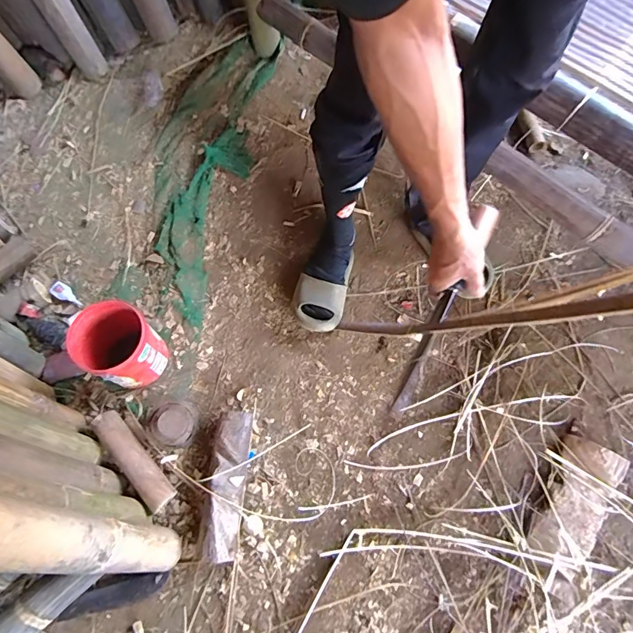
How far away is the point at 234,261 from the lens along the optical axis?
100.6cm

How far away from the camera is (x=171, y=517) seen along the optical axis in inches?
32.03

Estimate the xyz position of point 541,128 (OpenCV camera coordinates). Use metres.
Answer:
(0.559, -0.467, 1.077)

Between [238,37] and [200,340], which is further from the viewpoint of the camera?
[238,37]

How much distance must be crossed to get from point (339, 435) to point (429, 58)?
70.0 centimetres

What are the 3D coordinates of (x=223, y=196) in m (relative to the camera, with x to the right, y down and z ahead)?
(-0.235, -0.297, 1.058)

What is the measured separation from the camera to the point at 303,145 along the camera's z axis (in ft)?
3.664

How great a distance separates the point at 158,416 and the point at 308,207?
0.595m

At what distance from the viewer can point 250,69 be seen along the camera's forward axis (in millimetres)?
1177

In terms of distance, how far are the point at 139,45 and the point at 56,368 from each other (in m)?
0.926

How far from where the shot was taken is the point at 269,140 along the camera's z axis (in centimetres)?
112.1

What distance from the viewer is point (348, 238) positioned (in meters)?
0.916

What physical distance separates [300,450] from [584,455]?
555 mm

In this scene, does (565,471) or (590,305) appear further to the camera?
(565,471)

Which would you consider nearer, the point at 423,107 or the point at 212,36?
the point at 423,107

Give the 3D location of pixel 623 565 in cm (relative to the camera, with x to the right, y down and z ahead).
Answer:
(57.3, 46.8, 78.3)

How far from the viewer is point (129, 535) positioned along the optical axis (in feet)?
2.032

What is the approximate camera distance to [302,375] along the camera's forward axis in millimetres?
918

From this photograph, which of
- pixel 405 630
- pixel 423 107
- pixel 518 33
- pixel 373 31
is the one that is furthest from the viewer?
pixel 405 630

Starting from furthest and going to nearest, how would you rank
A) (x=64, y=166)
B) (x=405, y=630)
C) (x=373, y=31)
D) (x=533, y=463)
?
(x=64, y=166), (x=533, y=463), (x=405, y=630), (x=373, y=31)

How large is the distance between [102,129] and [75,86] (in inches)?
6.57

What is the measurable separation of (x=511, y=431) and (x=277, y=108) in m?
0.987

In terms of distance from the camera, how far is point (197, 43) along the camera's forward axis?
122.1 cm
